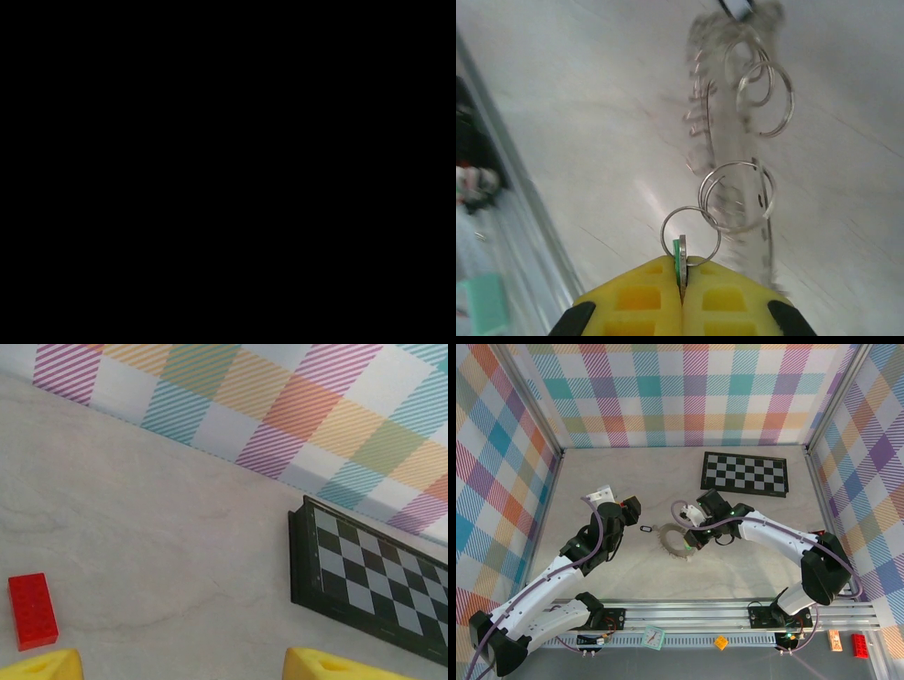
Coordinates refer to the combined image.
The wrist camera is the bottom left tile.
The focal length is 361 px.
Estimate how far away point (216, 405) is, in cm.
55.8
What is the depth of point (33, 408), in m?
0.50
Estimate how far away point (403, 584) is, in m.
0.53
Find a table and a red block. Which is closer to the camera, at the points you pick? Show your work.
Table: at (166, 539), depth ≈ 45.2 cm
Red block: at (32, 609), depth ≈ 31.2 cm
Depths: 31.2 < 45.2
Closer: red block
